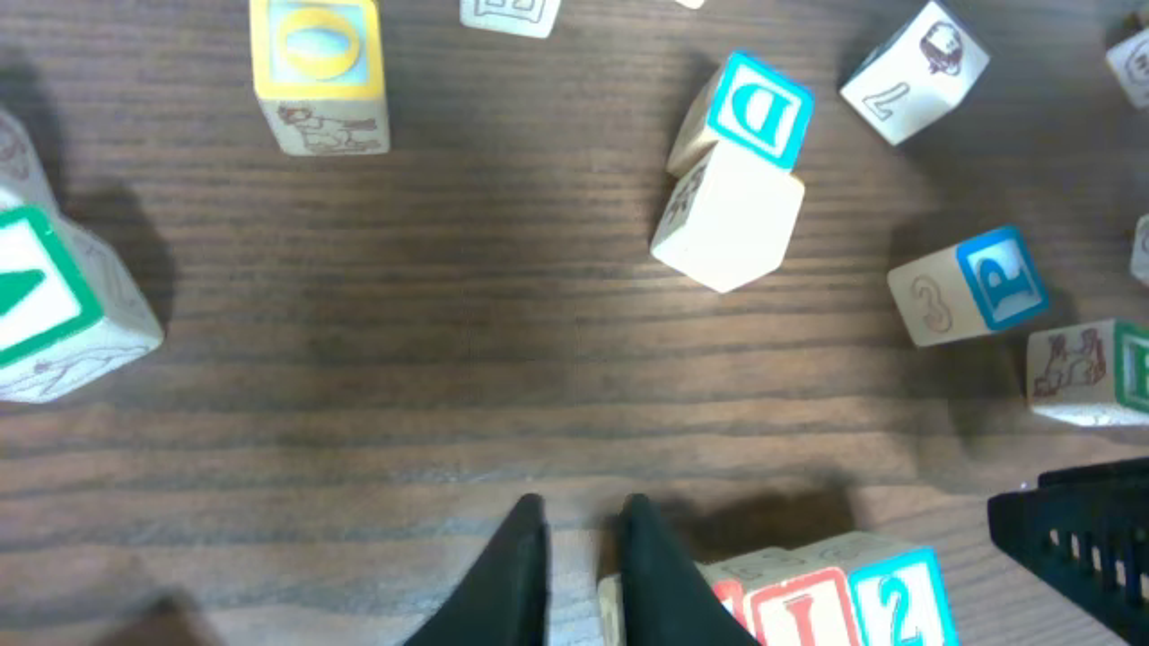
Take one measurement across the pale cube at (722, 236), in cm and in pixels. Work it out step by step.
Physical size ≈ 4.0 cm
Endpoints: (700, 281), (760, 160)
Apparent size = √((760 - 700)² + (281 - 160)²) = 135 px
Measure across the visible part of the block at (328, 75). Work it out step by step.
Physical size ≈ 2.9 cm
Endpoints: (255, 80), (382, 73)
Apparent size = √((382 - 255)² + (80 - 73)²) = 127 px
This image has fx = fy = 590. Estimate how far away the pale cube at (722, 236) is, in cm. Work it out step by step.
Depth = focal length × physical size / apparent size = 590 × 4.0 / 135 = 17.5 cm
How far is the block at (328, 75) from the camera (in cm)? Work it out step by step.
Depth = focal length × physical size / apparent size = 590 × 2.9 / 127 = 13.5 cm
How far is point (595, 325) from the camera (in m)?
0.179
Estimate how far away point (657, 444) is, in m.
0.177
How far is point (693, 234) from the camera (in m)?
0.164
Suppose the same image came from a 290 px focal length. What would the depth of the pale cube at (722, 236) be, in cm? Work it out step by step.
Depth = focal length × physical size / apparent size = 290 × 4.0 / 135 = 8.6 cm
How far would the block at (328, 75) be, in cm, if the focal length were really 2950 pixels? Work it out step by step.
Depth = focal length × physical size / apparent size = 2950 × 2.9 / 127 = 67.4 cm
